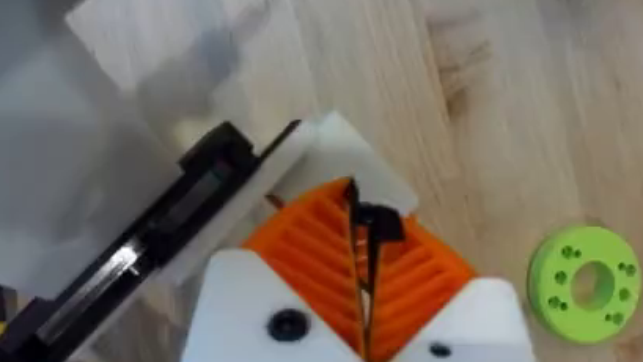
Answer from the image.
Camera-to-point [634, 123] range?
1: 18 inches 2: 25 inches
1
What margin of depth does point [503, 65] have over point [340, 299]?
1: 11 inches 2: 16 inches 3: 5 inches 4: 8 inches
1
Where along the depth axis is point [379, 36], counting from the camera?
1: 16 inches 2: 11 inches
1
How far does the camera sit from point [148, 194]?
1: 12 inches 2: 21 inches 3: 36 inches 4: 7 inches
4
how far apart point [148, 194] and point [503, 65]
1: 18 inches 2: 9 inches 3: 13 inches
3
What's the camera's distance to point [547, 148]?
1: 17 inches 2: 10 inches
1
